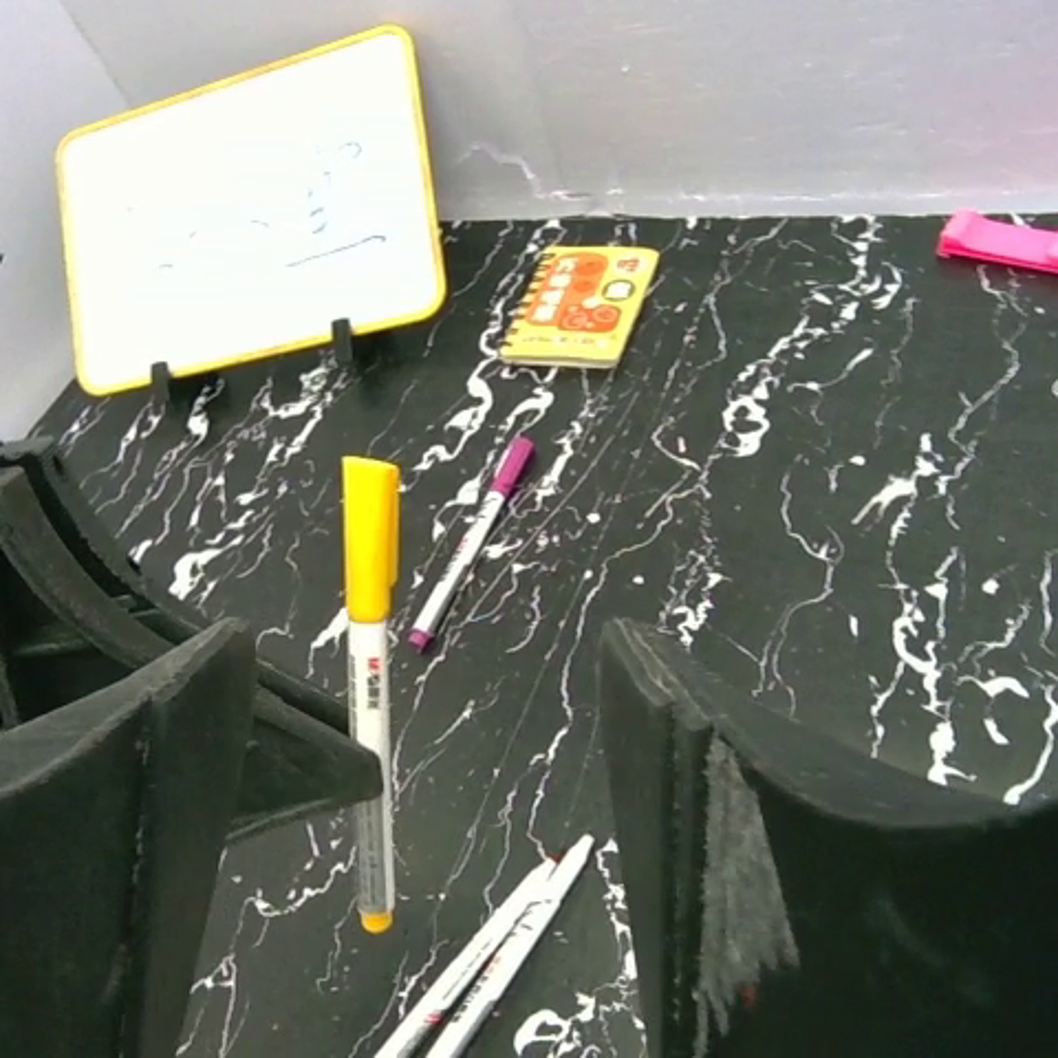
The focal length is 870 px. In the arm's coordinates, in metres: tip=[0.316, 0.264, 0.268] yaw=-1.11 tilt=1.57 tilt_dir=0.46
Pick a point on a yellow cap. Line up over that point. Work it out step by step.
Yellow cap: pixel (371, 483)
Spot straight below the gripper: (672, 968)
Gap right in the image ≈ -0.022 m
Gap up in the image ≈ 0.058 m
Image right, in the arm's axes = (cos(yaw), sin(yaw)) = (cos(-1.11), sin(-1.11)) = (0.445, -0.896)
Image up, in the arm's axes = (-sin(yaw), cos(yaw)) = (0.896, 0.445)
Move = gap right × image right + gap up × image up = -0.022 × (0.445, -0.896) + 0.058 × (0.896, 0.445) = (0.042, 0.046) m
Target = tip + move = (0.316, 0.264) + (0.042, 0.046) = (0.358, 0.310) m
Length of the move = √(0.042² + 0.046²) = 0.062 m
Lined up before the move (within 0.02 m)? 0.062 ≥ 0.02, so no
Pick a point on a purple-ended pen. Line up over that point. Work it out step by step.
Purple-ended pen: pixel (512, 463)
Spot straight below the gripper: (672, 968)
Gap right in the image ≈ -0.045 m
Gap up in the image ≈ 0.267 m
Image right, in the arm's axes = (cos(yaw), sin(yaw)) = (cos(-1.11), sin(-1.11)) = (0.445, -0.896)
Image up, in the arm's axes = (-sin(yaw), cos(yaw)) = (0.896, 0.445)
Move = gap right × image right + gap up × image up = -0.045 × (0.445, -0.896) + 0.267 × (0.896, 0.445) = (0.219, 0.159) m
Target = tip + move = (0.316, 0.264) + (0.219, 0.159) = (0.535, 0.423) m
Length of the move = √(0.219² + 0.159²) = 0.271 m
Lined up before the move (within 0.02 m)? 0.271 ≥ 0.02, so no
